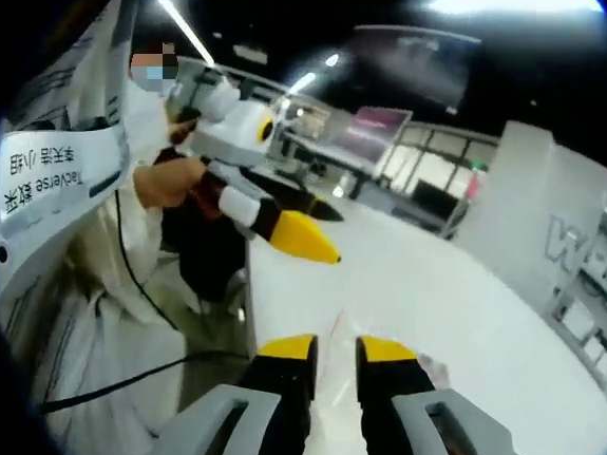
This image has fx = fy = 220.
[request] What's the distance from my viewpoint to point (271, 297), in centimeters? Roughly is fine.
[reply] Estimated at 20 cm.
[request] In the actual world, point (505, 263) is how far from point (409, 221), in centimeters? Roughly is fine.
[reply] Somewhere around 136 cm.
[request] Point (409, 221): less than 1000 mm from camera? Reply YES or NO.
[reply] NO
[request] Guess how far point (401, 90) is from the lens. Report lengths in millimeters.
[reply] It's about 620 mm away.
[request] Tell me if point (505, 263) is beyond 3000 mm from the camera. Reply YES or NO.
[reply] NO
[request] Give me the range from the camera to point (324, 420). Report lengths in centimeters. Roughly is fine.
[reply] It's about 10 cm away.
